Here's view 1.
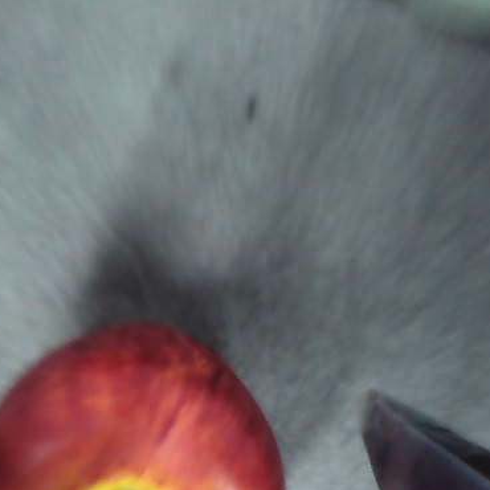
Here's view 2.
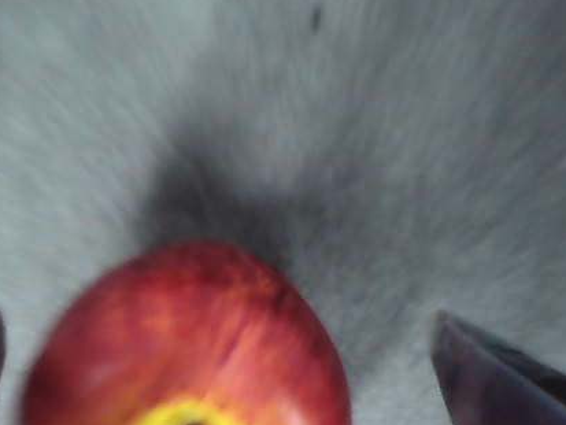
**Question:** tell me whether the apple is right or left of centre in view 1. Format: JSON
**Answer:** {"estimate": "left"}

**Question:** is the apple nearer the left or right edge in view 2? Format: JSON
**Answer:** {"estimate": "left"}

